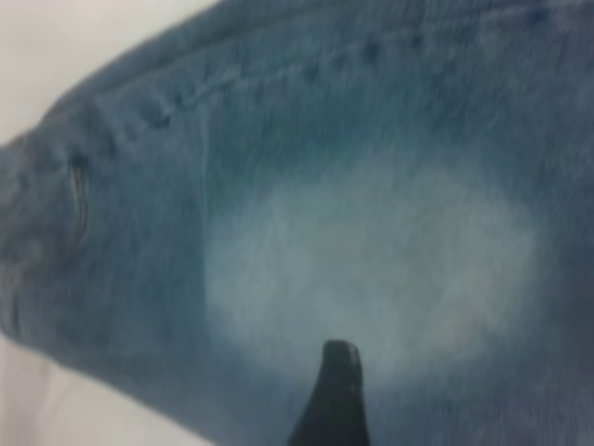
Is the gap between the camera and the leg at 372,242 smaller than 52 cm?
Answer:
yes
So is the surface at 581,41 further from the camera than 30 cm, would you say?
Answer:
no
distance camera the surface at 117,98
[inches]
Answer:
13.9 in
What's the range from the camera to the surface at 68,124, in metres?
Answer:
0.385 m
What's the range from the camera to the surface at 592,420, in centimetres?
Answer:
20.3 cm
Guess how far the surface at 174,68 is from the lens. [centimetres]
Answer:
32.6 cm
